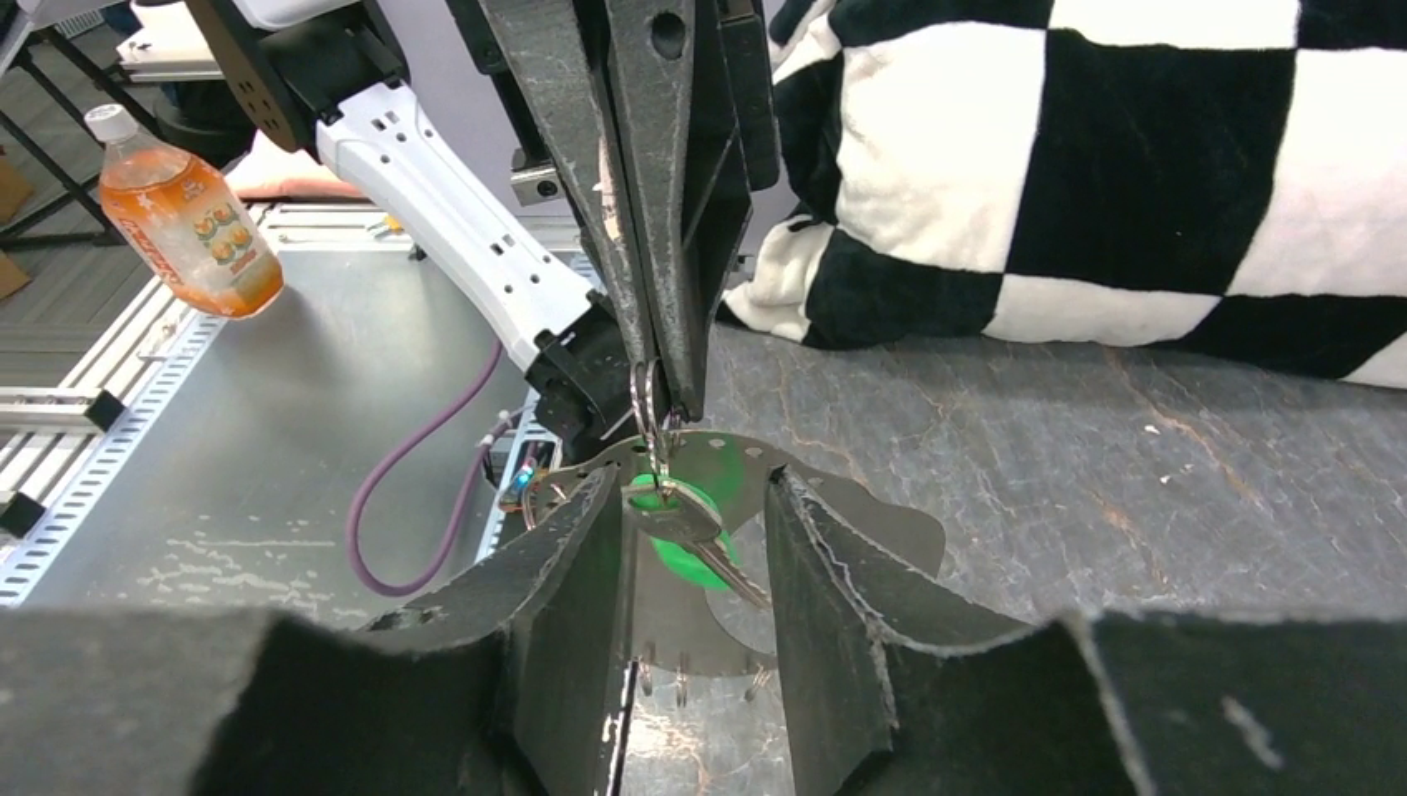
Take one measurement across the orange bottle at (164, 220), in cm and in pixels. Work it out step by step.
Actual size: about 10.2 cm
Endpoints: (133, 246), (220, 174)
Size in the image = sqrt((220 - 133)^2 + (246 - 174)^2) = 113 px
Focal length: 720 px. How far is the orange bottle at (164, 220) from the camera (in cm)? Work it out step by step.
Depth = focal length * actual size / size in the image = 720 * 10.2 / 113 = 65.0 cm
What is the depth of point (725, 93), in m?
0.179
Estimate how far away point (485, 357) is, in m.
0.661
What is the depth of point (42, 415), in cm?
62.3
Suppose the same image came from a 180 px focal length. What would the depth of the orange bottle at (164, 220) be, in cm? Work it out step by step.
Depth = focal length * actual size / size in the image = 180 * 10.2 / 113 = 16.2 cm
